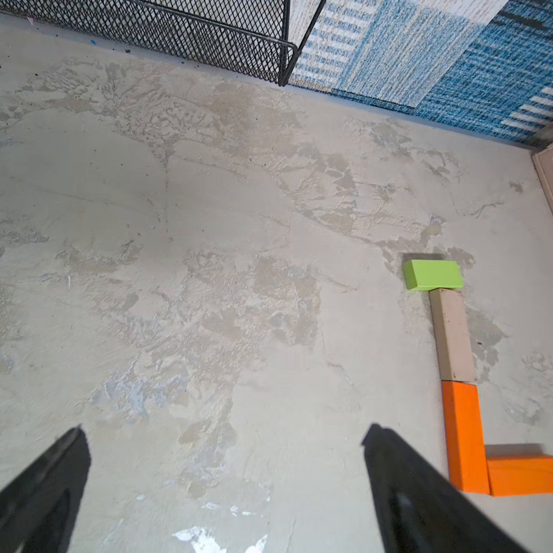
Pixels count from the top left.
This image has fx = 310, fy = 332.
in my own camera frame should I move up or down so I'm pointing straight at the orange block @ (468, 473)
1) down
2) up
1) down
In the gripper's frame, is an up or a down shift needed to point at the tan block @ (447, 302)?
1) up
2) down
2) down
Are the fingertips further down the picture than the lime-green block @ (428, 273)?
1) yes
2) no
1) yes
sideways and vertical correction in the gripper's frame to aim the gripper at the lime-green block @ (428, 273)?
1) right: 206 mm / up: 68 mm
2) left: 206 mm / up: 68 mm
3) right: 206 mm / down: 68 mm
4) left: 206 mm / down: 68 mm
3) right: 206 mm / down: 68 mm
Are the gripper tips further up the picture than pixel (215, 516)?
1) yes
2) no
1) yes
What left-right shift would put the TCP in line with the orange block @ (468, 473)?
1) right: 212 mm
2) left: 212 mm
1) right: 212 mm
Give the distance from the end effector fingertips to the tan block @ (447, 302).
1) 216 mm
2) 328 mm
2) 328 mm
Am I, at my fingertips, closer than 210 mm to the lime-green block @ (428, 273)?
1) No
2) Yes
1) No
